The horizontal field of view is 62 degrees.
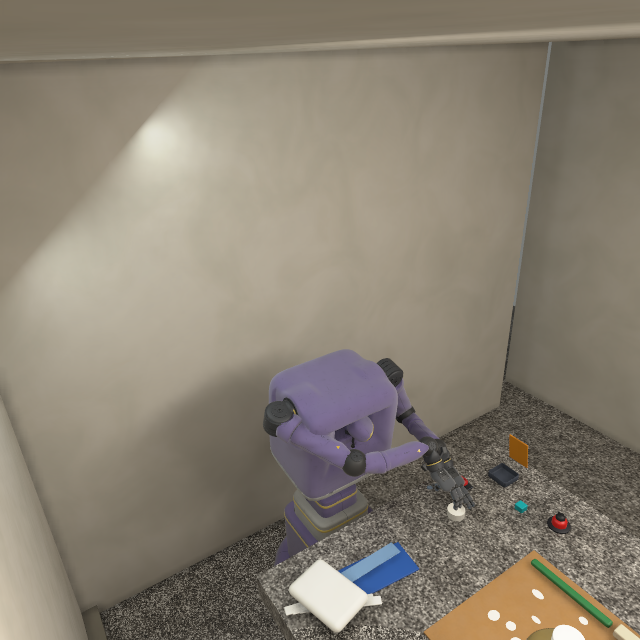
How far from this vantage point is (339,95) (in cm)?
223.5

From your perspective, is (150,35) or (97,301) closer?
(150,35)

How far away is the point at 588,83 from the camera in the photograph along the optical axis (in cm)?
298.3

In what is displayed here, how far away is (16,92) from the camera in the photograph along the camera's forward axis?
5.331 feet

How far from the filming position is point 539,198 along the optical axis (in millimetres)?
3445

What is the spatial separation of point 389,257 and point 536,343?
5.460 feet

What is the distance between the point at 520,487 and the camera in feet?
7.01

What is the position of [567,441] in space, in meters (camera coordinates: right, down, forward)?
(1.620, 0.795, 3.477)

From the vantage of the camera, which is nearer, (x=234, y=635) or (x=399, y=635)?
(x=399, y=635)

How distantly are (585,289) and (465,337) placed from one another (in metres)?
0.82

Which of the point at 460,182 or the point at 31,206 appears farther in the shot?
the point at 460,182

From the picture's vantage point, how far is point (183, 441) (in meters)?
2.43

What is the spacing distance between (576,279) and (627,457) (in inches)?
45.52

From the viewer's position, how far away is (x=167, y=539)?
2586 mm

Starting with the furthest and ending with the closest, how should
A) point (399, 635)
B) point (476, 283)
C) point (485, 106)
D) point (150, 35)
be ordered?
point (476, 283)
point (485, 106)
point (399, 635)
point (150, 35)

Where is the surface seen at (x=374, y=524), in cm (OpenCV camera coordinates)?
(20.5, 76.9, 199.7)

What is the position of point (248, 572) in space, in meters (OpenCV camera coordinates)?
(-0.362, 1.277, 2.686)

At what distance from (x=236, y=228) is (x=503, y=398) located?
8.574 ft

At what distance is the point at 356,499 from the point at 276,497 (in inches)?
28.39

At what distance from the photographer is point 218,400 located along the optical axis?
2.46m

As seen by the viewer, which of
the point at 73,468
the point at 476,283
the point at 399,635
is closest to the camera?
the point at 399,635

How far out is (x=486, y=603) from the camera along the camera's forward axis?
1.69 metres

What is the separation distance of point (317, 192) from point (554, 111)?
1.79 metres
